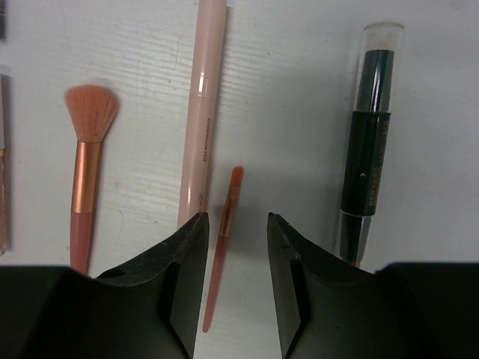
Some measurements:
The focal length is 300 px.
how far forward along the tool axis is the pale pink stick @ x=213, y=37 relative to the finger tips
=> approximately 5.9 cm
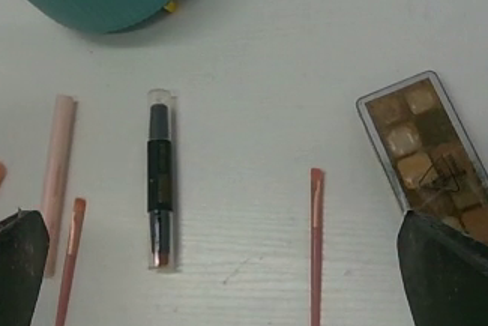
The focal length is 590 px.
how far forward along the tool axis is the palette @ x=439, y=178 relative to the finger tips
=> approximately 12.7 cm
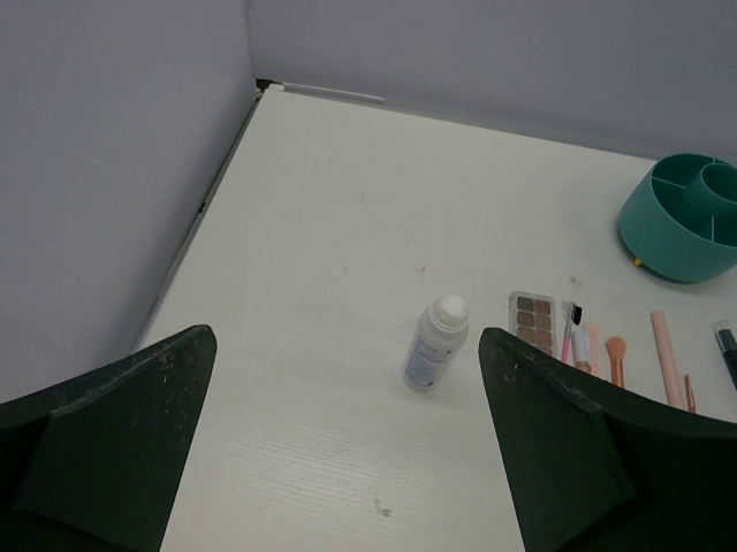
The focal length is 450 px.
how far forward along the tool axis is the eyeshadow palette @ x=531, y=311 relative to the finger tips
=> approximately 23.1 cm
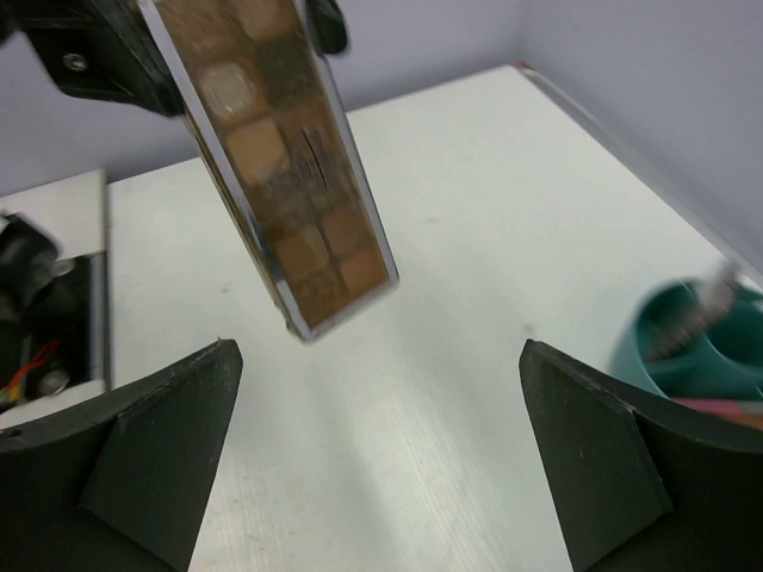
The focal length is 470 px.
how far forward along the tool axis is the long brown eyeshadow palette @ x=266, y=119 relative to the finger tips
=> approximately 6.3 cm
